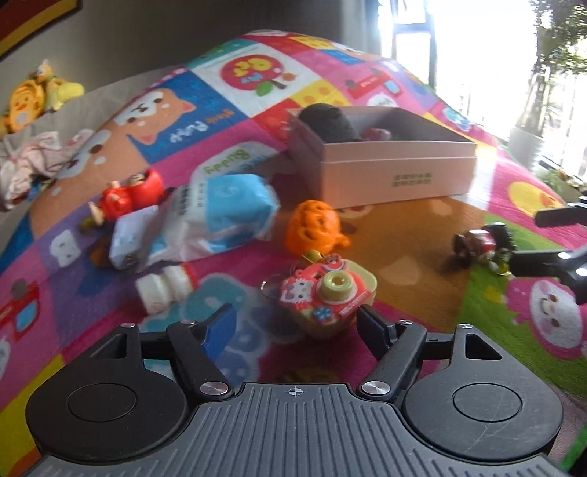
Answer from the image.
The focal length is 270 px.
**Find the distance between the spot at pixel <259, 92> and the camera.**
Roughly 46.4cm.

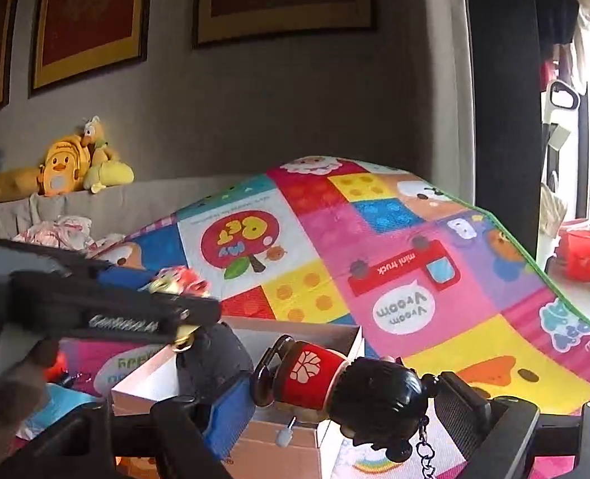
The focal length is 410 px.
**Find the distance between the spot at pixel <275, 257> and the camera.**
Roughly 64.5cm.

